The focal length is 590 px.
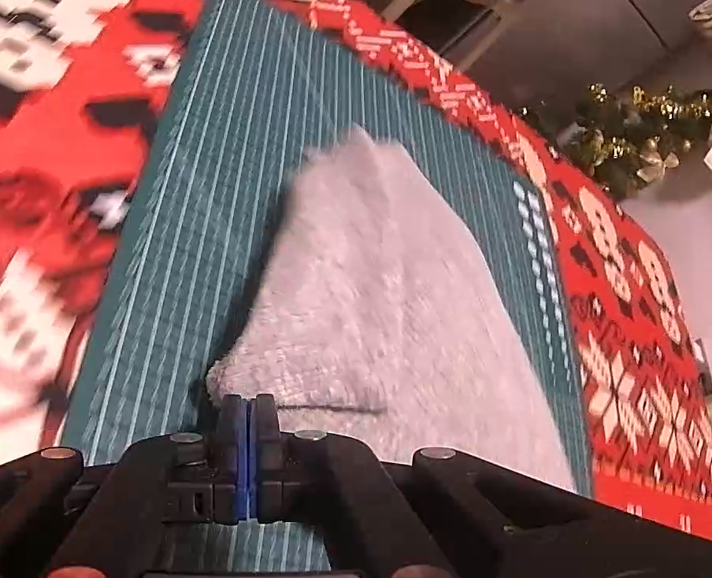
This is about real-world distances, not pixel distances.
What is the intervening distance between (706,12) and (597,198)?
1.142 metres

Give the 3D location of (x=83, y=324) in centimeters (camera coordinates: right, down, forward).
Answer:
(-8.5, 1.2, 17.0)

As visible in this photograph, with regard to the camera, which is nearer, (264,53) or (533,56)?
(264,53)

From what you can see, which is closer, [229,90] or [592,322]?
[229,90]

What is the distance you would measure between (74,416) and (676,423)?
51.3 cm

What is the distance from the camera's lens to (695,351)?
124.9 cm

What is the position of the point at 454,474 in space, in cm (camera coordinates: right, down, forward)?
(1.7, 3.0, 9.2)

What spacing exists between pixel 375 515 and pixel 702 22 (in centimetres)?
168.5

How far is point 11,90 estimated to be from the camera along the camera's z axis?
18.5 cm

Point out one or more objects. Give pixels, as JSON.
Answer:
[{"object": "folded light-grey fleecy garment", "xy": [379, 292]}]

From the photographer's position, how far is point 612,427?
0.384 m

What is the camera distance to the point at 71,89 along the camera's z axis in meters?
0.205

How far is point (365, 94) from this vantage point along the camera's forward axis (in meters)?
0.351

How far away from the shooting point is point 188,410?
18.1 centimetres

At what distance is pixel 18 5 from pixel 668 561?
282 millimetres

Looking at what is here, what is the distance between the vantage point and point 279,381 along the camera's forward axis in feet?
0.579

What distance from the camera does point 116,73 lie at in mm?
225
